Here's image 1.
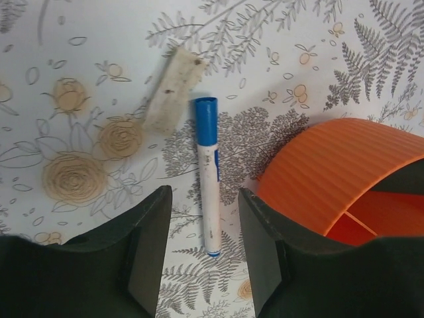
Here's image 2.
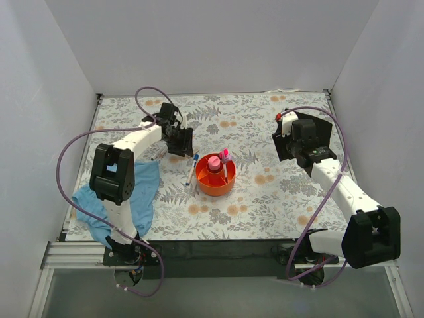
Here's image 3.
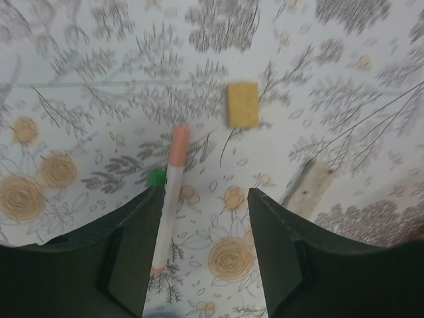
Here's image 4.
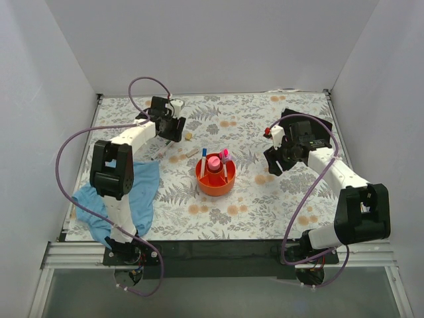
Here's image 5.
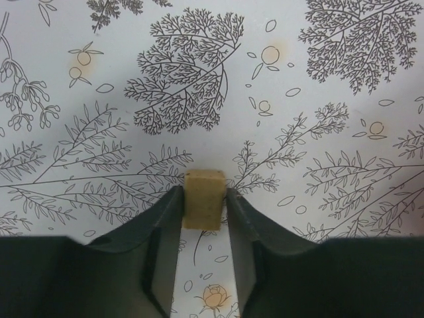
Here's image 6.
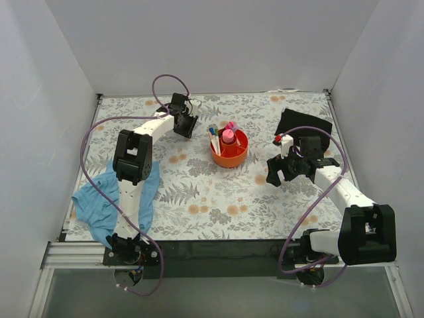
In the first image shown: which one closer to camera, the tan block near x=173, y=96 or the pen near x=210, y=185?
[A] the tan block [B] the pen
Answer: [A] the tan block
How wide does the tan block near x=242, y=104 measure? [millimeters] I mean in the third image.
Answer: 23 mm
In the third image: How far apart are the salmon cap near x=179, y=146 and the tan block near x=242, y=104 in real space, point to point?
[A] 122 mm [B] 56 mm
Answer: [B] 56 mm
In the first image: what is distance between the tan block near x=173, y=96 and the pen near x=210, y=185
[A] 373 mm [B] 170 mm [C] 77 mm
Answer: [C] 77 mm
